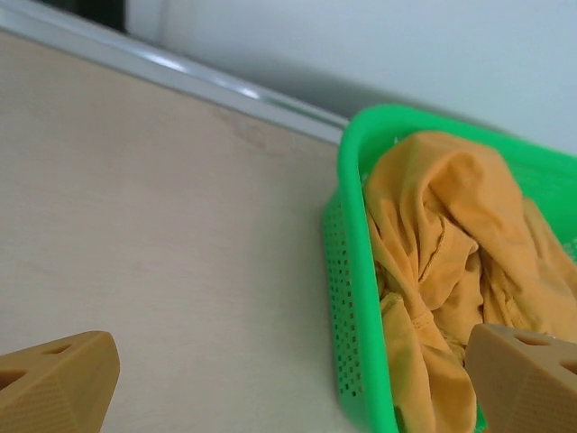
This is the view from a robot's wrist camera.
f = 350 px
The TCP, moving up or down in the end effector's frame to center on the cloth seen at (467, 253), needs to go 53 mm down.
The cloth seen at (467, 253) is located 183 mm from the end effector's fingertips.
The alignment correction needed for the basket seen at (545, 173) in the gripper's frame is 255 mm to the right and 43 mm down.
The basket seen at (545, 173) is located 366 mm from the end effector's fingertips.
